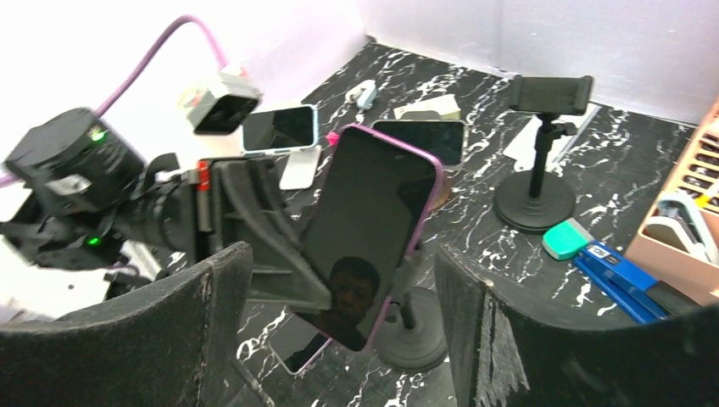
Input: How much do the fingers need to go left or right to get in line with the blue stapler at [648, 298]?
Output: 12.6 in right
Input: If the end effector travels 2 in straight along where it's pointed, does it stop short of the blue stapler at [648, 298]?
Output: Yes
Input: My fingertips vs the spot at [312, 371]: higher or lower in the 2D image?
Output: Higher
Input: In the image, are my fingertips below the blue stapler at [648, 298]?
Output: No
